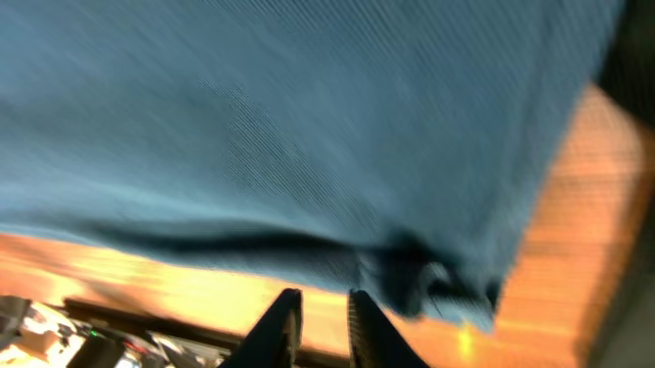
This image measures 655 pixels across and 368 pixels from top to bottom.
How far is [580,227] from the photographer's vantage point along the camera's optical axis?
111 mm

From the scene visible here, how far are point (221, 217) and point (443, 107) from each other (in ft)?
0.361

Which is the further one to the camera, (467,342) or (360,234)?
(467,342)

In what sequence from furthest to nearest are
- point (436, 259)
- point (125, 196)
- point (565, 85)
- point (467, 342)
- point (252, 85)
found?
point (467, 342) > point (125, 196) > point (436, 259) > point (252, 85) > point (565, 85)

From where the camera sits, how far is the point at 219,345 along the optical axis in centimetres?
36.5

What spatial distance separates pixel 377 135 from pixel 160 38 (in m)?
0.069

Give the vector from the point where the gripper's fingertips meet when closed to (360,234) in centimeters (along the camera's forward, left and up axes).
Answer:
(3.5, -1.4, 1.5)

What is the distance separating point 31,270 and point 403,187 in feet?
1.856

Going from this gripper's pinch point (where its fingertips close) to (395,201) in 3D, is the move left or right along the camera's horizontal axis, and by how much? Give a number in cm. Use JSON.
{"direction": "right", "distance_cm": 2.4}

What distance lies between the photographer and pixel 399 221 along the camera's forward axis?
119 millimetres

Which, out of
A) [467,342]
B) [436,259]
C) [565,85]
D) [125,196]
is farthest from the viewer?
[467,342]

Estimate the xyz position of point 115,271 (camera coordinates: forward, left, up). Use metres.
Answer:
(0.323, 0.205, -0.087)

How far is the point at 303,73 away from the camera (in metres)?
0.089

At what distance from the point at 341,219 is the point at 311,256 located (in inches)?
1.20

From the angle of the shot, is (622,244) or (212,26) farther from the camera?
(622,244)

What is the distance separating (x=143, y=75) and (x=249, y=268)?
0.101 meters

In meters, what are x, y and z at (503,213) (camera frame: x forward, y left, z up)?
(0.103, -0.056, -0.009)

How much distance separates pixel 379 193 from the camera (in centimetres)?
11.3

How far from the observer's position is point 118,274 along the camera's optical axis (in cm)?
32.7

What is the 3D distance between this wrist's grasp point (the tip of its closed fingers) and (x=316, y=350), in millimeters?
244

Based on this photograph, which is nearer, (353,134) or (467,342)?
(353,134)

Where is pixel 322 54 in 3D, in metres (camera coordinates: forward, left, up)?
(0.083, 0.000, 0.032)

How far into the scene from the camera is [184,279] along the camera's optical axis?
0.891ft

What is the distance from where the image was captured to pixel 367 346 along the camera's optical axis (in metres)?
0.064

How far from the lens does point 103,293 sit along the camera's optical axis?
1.371ft

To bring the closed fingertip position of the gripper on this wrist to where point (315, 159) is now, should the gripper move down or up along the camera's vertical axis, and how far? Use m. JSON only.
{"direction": "up", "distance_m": 0.042}
